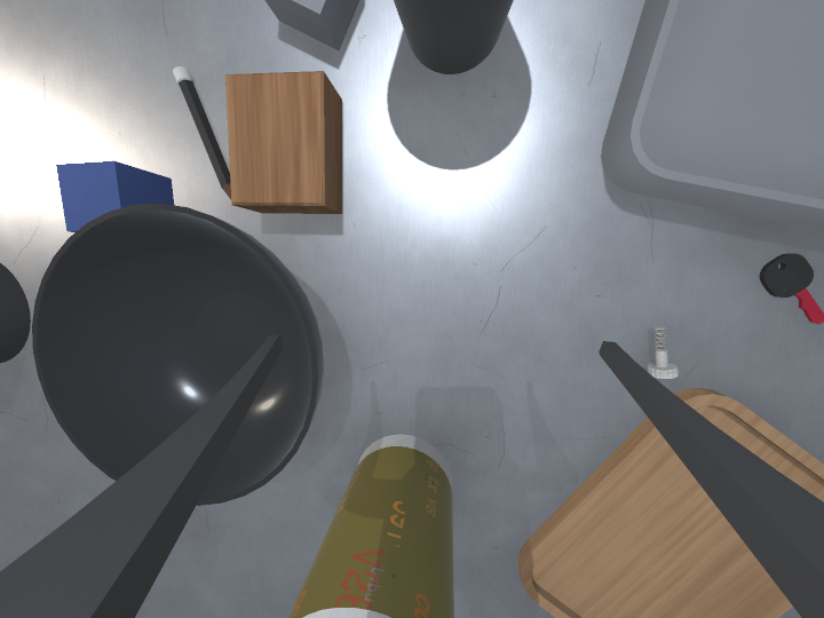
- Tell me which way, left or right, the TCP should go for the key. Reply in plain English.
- With respect to the fingers, the key is located on the right.
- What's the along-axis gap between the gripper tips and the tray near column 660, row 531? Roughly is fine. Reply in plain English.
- Looking down the gripper's axis, the fingertips are behind the tray near column 660, row 531 by 0.03 m.
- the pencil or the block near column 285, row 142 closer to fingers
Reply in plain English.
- Of the pencil and the block near column 285, row 142, the one with less distance to the fingertips is the block.
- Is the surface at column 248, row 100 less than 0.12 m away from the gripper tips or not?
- no
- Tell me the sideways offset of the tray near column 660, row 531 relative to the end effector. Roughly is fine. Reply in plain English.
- Measured left/right from the fingertips, the tray near column 660, row 531 sits 0.15 m to the right.
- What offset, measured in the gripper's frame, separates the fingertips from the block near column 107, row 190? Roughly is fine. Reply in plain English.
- In the end effector's own frame, reaching the block near column 107, row 190 takes a move of 0.18 m to the left, 0.02 m up and 0.12 m forward.
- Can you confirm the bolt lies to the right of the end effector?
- yes
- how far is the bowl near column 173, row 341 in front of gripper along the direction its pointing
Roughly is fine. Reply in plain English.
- In the gripper's forward direction, the gap from the tips to the bowl measures 0.11 m.
